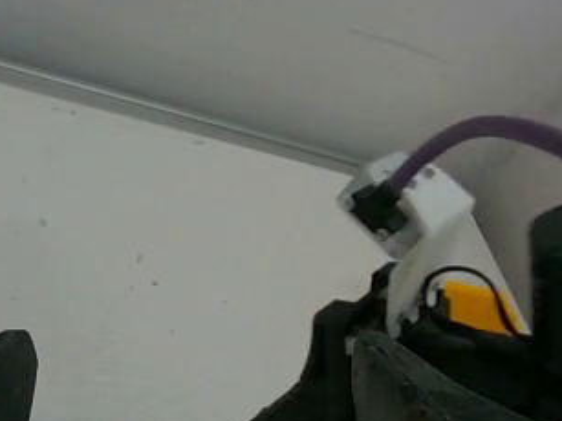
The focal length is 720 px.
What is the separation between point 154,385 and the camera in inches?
20.20

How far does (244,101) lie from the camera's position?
776 mm

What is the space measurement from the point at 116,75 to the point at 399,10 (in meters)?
0.291

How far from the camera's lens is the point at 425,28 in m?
0.771

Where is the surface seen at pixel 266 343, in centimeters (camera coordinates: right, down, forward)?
(-1.3, 11.3, 60.1)

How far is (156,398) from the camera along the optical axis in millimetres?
507

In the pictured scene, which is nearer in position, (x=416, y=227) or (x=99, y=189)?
(x=416, y=227)

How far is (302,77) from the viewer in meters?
0.776

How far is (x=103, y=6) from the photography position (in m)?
0.641

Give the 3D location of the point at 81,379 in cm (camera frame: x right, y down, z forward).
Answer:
(-13.9, 11.8, 48.2)

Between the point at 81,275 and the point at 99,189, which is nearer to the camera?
the point at 81,275

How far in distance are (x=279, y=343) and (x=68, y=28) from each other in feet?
1.114

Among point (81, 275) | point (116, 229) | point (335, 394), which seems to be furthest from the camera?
point (116, 229)

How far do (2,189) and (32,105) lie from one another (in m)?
0.105

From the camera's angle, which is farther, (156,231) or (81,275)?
(156,231)

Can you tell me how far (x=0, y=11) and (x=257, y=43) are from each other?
0.802 feet

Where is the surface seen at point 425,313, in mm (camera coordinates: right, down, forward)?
(58, 42, 294)

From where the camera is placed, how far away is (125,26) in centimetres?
66.4

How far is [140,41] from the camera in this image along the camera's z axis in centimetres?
68.1

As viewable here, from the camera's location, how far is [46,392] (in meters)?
0.460

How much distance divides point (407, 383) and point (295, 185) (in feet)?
2.148

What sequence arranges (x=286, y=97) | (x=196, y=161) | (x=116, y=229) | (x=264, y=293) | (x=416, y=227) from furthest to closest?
(x=286, y=97)
(x=196, y=161)
(x=264, y=293)
(x=116, y=229)
(x=416, y=227)

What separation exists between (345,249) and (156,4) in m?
0.301
